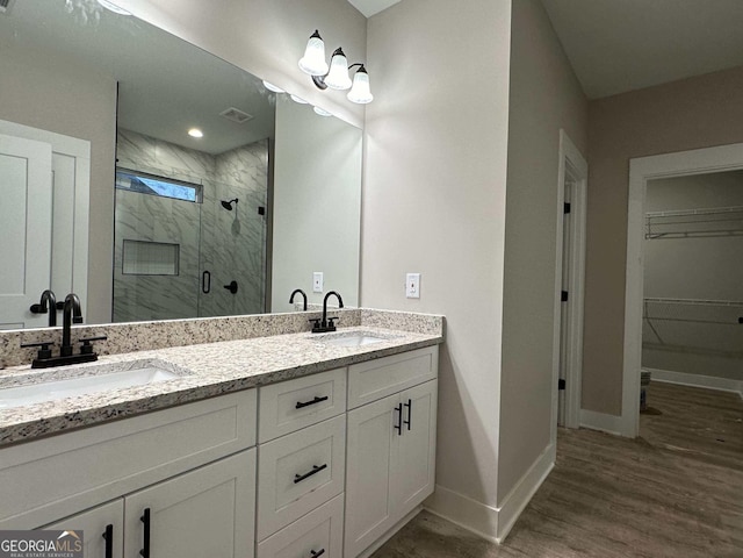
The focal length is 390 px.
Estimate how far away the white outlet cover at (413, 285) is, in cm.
204.3
